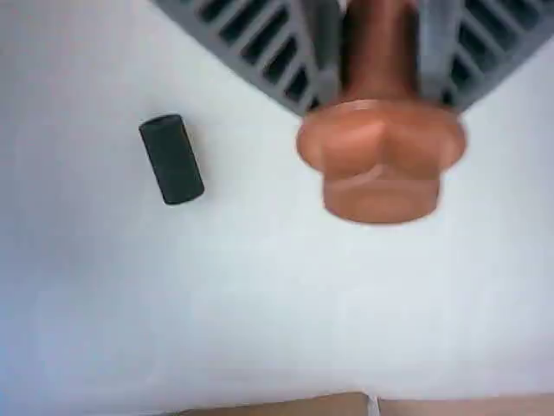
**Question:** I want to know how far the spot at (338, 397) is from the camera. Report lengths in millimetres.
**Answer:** About 310 millimetres from the camera.

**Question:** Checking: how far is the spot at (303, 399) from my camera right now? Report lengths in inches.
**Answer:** 12 inches, roughly.

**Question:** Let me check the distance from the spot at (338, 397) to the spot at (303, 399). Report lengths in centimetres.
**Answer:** ~3 centimetres

